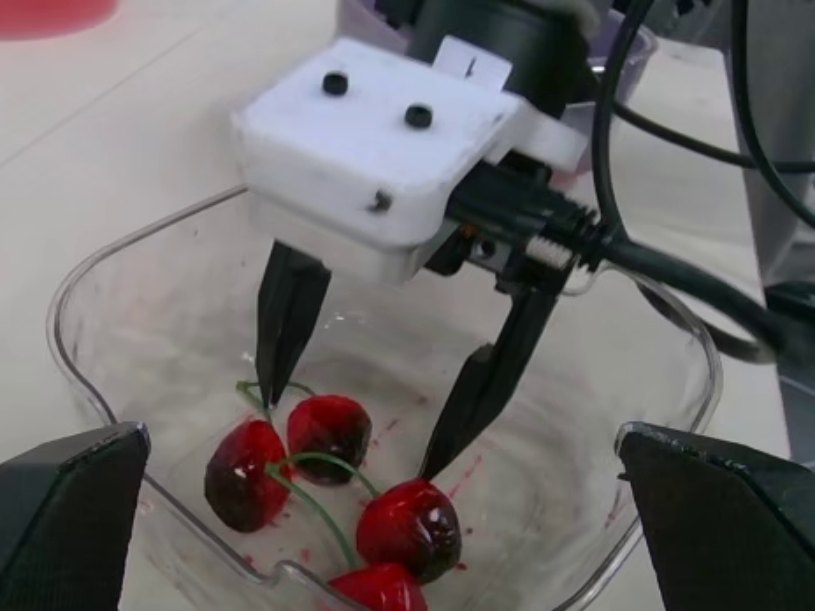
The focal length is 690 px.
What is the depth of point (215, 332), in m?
0.272
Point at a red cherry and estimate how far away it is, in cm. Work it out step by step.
Pixel: (411, 525)
Edge pixels: (382, 493), (438, 577)
Size in the image = sqrt((438 - 382)**2 + (577 - 493)**2) = 101 px
Actual size ~ 2.8 cm
Distance = focal length * actual size / size in the image = 690 * 2.8 / 101 = 19.1 cm
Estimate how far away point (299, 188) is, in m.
0.126
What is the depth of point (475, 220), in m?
0.138
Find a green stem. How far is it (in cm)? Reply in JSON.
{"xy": [271, 467], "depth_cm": 20.6}
